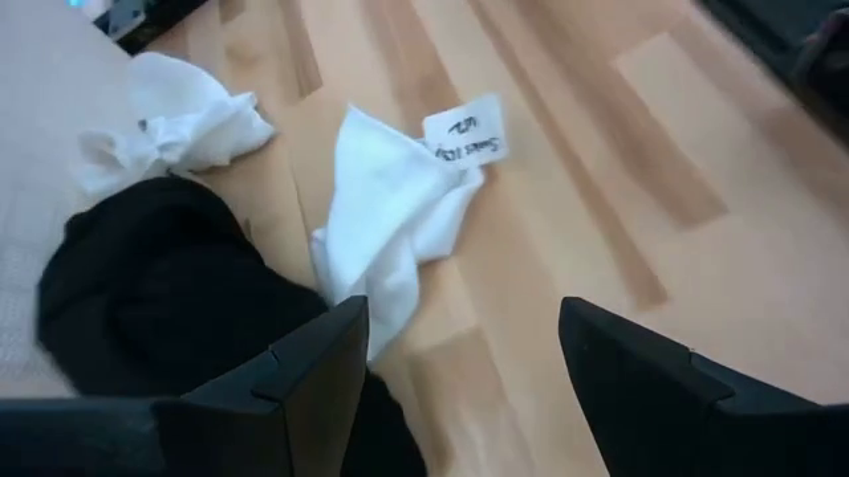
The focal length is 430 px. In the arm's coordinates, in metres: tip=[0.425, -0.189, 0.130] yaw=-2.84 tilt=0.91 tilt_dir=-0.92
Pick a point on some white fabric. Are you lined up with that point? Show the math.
White fabric: pixel (204, 126)
Spot straight below the gripper: (548, 388)
Error right in the image ≈ -0.213 m
Error up in the image ≈ 0.189 m
Image right, in the arm's axes = (cos(yaw), sin(yaw)) = (cos(-2.84), sin(-2.84)) = (-0.955, -0.297)
Image up, in the arm's axes = (-sin(yaw), cos(yaw)) = (0.297, -0.955)
Move = error right × image right + error up × image up = -0.213 × (-0.955, -0.297) + 0.189 × (0.297, -0.955) = (0.260, -0.117) m
Target = tip + move = (0.425, -0.189) + (0.260, -0.117) = (0.685, -0.306) m
Distance to move = √(0.260² + (-0.117)²) = 0.285 m
Lined up (within 0.02 m)? 0.285 ≥ 0.02, so no
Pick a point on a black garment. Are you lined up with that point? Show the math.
Black garment: pixel (166, 305)
Spot straight below the gripper: (548, 388)
Error right in the image ≈ -0.168 m
Error up in the image ≈ 0.039 m
Image right, in the arm's axes = (cos(yaw), sin(yaw)) = (cos(-2.84), sin(-2.84)) = (-0.955, -0.297)
Image up, in the arm's axes = (-sin(yaw), cos(yaw)) = (0.297, -0.955)
Move = error right × image right + error up × image up = -0.168 × (-0.955, -0.297) + 0.039 × (0.297, -0.955) = (0.172, 0.013) m
Target = tip + move = (0.425, -0.189) + (0.172, 0.013) = (0.597, -0.176) m
Distance to move = √(0.172² + 0.013²) = 0.172 m
Lined up (within 0.02 m)? 0.172 ≥ 0.02, so no
